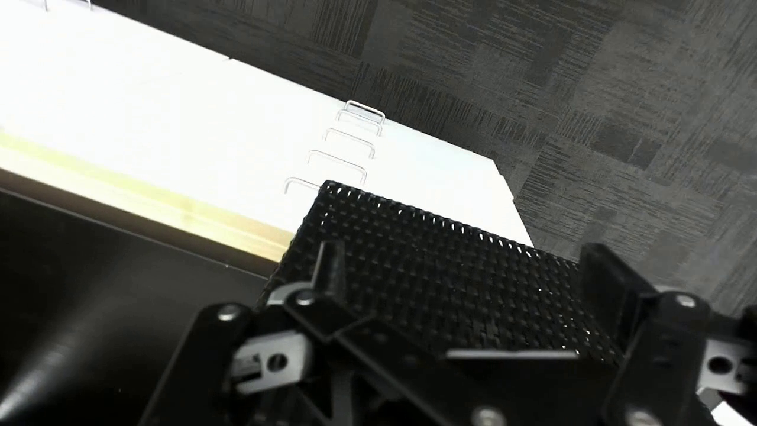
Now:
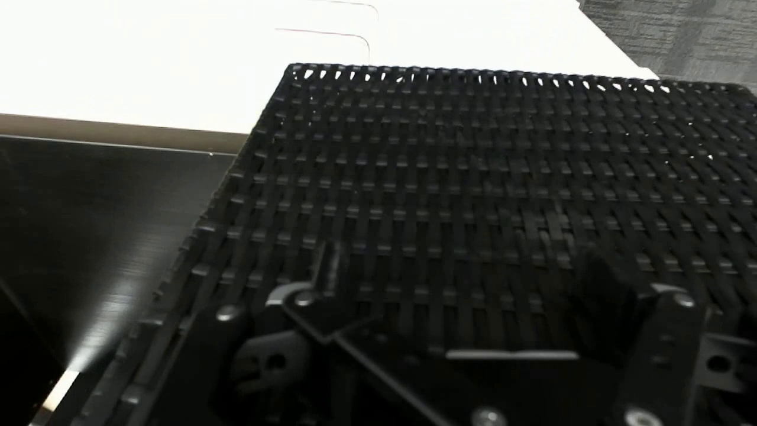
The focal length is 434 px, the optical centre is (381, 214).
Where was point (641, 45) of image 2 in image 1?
[560, 230]
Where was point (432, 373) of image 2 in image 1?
on the gripper
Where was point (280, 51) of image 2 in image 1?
[290, 191]
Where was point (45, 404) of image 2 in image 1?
out of view
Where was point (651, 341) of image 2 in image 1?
on the gripper
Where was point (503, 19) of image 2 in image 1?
[456, 198]
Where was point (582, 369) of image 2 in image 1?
on the gripper
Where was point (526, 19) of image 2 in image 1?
[473, 202]
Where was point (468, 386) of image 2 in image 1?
on the gripper
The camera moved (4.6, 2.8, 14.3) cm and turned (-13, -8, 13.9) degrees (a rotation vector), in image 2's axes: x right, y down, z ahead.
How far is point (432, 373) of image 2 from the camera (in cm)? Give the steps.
Same point in image 1: it moves with the camera, so can't triangulate
Depth ≈ 8.3 cm
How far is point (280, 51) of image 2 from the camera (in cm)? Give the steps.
Same point in image 1: (290, 191)
Lens distortion: small
Without the rotation = (290, 191) rotated by (13, 8, -13.9) degrees = (335, 108)
Disparity in y = 108 − 51 = 57 px
Pixels from centre = 108 − 214 = -106 px
Depth = (focal length × move down − pixels from centre × move ahead) ÷ disparity = (434 × 2.8 − (-106) × 14.3) ÷ 57 = (1215.2 − (-1515.8)) ÷ 57 = 2731 ÷ 57 = 47.9 cm
